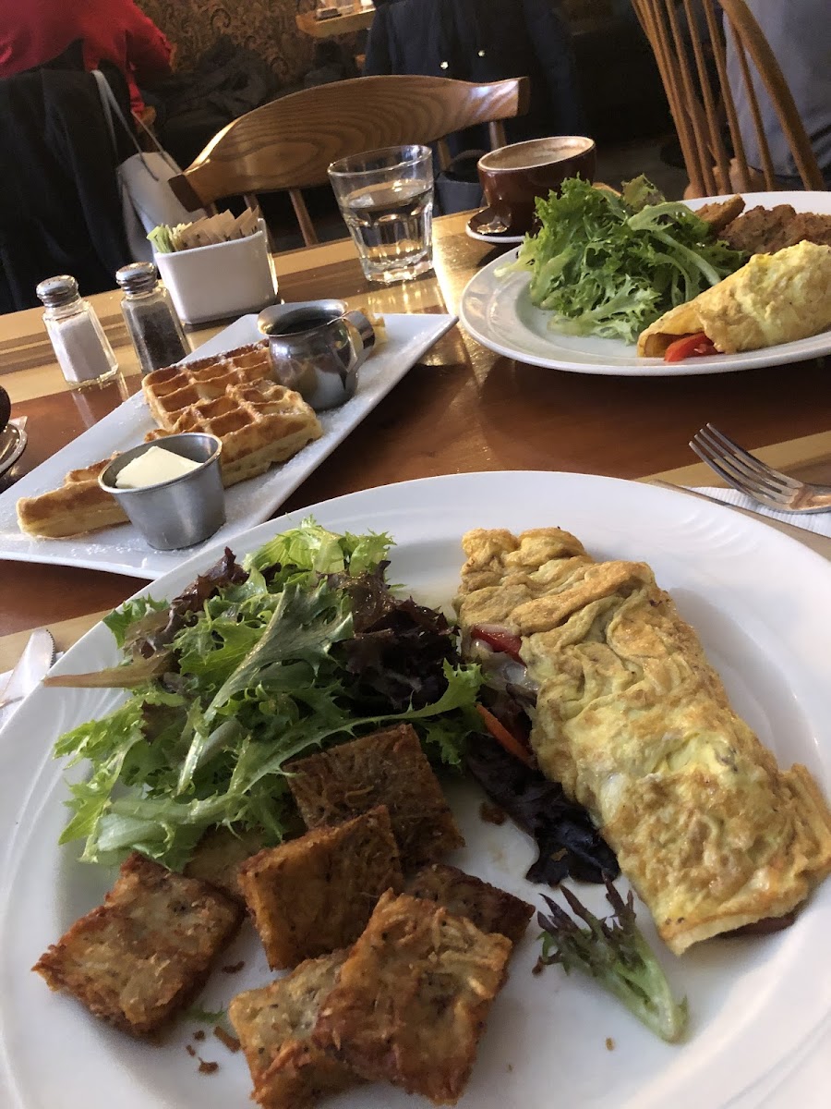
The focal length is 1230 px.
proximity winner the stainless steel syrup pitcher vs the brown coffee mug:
the stainless steel syrup pitcher
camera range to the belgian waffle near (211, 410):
0.702 m
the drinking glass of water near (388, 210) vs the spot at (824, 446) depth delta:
0.266 m
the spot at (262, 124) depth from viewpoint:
1.053 m
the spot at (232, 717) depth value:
0.502 m
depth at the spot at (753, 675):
0.488 m
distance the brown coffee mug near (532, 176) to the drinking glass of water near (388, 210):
0.102 m
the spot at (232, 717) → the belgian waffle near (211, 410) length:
0.252 m
